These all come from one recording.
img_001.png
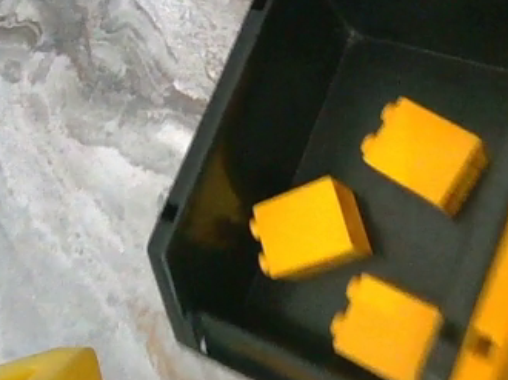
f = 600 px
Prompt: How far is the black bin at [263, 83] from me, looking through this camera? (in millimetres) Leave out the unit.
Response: 248

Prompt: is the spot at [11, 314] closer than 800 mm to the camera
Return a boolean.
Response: true

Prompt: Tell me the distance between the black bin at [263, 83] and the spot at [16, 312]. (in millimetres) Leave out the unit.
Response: 213

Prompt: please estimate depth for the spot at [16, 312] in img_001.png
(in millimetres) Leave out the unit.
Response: 363

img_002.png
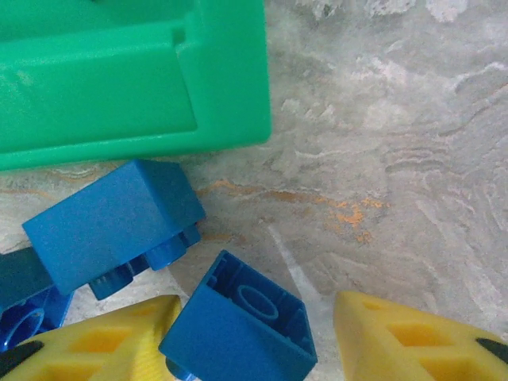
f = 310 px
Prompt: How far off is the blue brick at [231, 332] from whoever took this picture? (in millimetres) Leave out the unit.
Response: 67

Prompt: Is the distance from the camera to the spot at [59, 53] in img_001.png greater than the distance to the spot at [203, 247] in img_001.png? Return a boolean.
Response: true

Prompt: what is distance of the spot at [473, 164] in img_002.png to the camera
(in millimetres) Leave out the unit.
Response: 93

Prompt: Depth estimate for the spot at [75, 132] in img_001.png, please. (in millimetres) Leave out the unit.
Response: 371

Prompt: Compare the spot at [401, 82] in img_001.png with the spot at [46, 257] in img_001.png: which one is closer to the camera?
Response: spot at [401, 82] in img_001.png

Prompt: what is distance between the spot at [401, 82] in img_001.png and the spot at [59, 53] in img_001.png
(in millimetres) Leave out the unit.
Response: 226

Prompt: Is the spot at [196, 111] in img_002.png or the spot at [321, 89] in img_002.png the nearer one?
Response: spot at [196, 111] in img_002.png

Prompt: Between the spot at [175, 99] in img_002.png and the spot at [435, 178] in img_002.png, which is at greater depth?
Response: spot at [435, 178] in img_002.png

